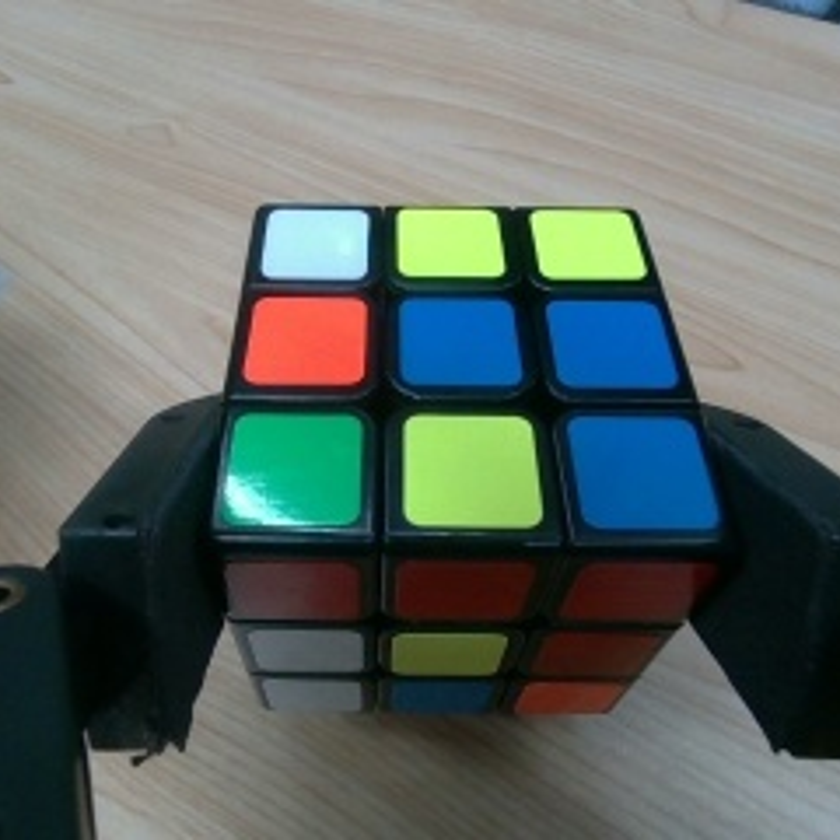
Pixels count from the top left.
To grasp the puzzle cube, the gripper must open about 1.9 inches.
